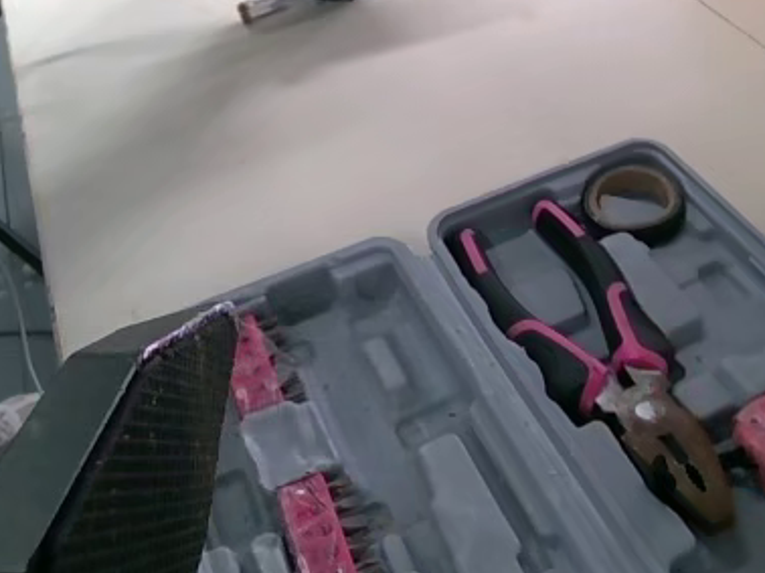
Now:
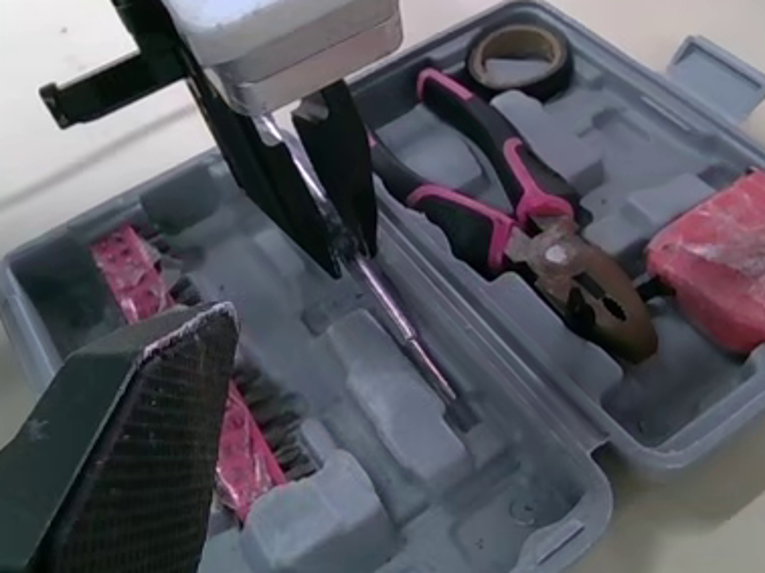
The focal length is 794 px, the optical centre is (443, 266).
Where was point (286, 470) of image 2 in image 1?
out of view
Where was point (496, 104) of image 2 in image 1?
[606, 244]
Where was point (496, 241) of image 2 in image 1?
[589, 388]
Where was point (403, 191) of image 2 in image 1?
[507, 322]
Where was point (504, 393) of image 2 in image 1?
[578, 545]
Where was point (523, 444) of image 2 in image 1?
out of view
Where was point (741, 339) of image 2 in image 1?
out of view
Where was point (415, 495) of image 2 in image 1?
out of view
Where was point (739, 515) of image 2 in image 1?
out of view
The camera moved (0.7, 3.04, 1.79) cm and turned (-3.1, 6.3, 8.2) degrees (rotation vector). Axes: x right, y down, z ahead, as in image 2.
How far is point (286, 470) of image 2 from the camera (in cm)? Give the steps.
Match in image 1: out of view, so can't triangulate
Depth ≈ 22.7 cm
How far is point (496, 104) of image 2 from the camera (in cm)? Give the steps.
Match in image 1: (606, 244)
Lens distortion: small
Corrected for the turn = (606, 244) rotated by (3.1, -6.3, -8.2) degrees = (510, 185)
Disparity in y = 185 − 104 = 81 px
Pixels from centre = 185 − 266 = -81 px
Depth = (focal length × move down − pixels from centre × move ahead) / disparity = (794 × 3.04 − (-81) × 1.79) / 81 = (2413.76 − (-144.99)) / 81 = 2558.75 / 81 = 31.6 cm
